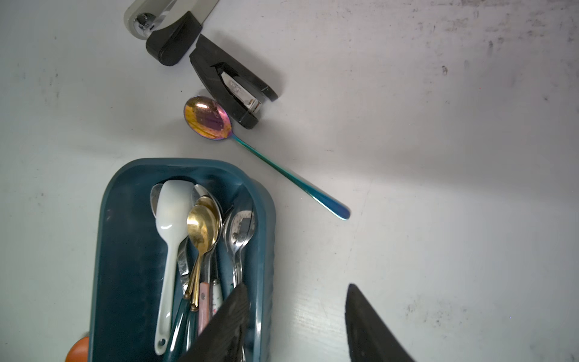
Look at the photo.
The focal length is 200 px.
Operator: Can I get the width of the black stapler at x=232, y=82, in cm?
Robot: 4.2 centimeters wide.
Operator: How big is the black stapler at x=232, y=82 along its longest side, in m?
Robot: It comes to about 0.094 meters.
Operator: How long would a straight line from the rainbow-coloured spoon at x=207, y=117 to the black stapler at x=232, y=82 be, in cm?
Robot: My estimate is 4.5 centimeters.
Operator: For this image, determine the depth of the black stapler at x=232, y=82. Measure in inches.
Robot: Close to 8.2 inches.
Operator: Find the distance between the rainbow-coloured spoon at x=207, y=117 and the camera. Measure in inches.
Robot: About 8.6 inches from the camera.
